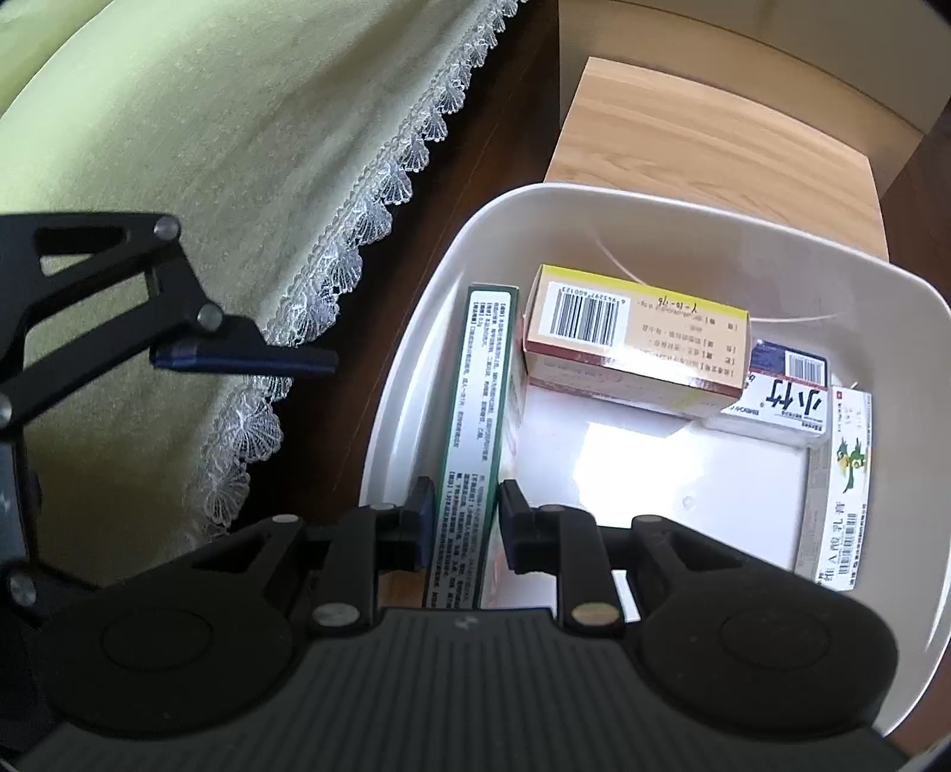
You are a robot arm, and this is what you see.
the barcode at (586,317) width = 0.029m
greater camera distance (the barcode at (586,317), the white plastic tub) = the white plastic tub
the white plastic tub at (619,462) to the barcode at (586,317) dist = 0.100m
